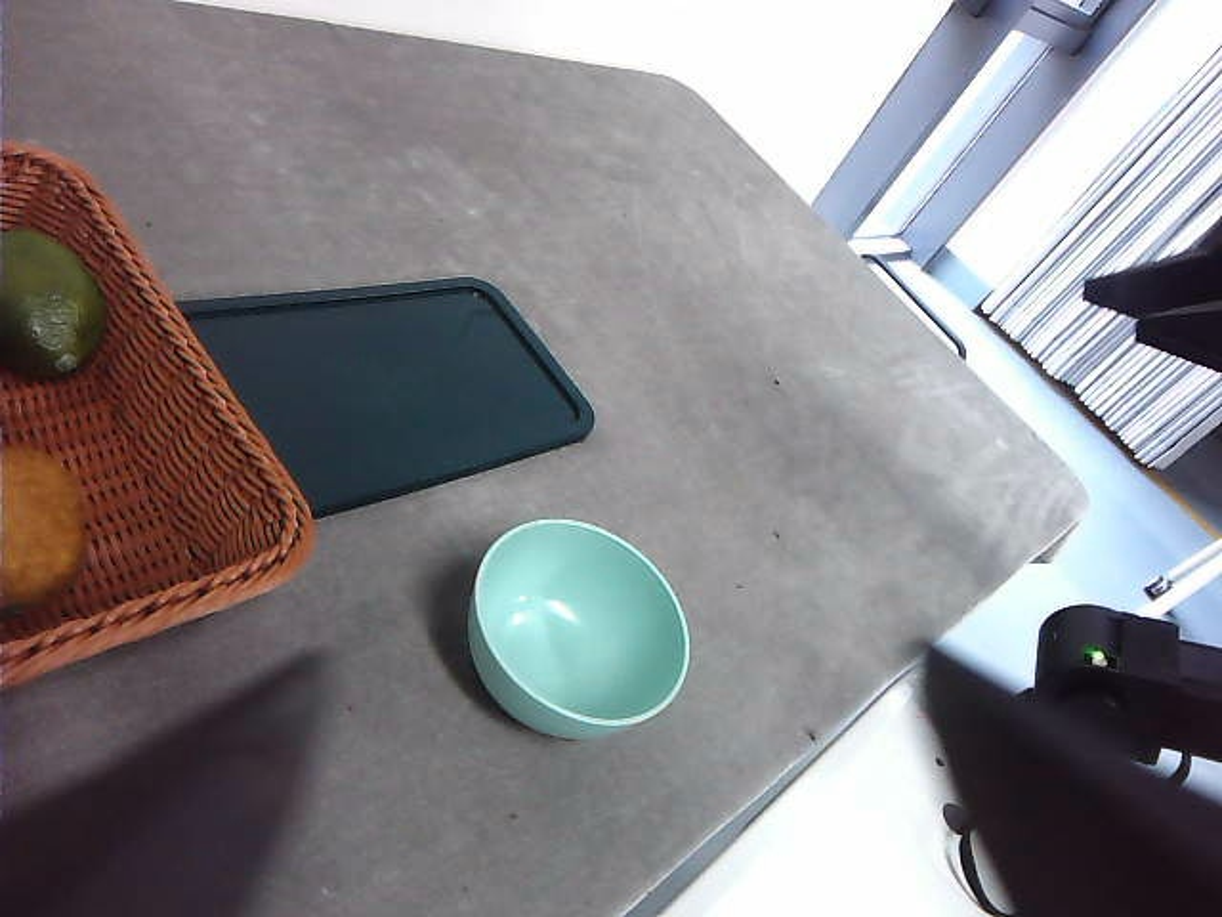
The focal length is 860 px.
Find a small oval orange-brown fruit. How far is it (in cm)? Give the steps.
Pixel: (41, 491)
Edge pixels: (42, 453), (42, 600)
Size in pixels = 600 − 453 = 147 px
True size ≈ 6.0 cm
Depth = focal length × true size ÷ size in pixels = 860 × 6.0 ÷ 147 = 35.1 cm
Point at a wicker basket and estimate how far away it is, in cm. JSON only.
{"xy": [197, 524], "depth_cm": 41.1}
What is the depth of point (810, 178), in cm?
182.9
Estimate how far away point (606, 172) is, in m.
0.913
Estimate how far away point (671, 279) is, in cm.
83.0
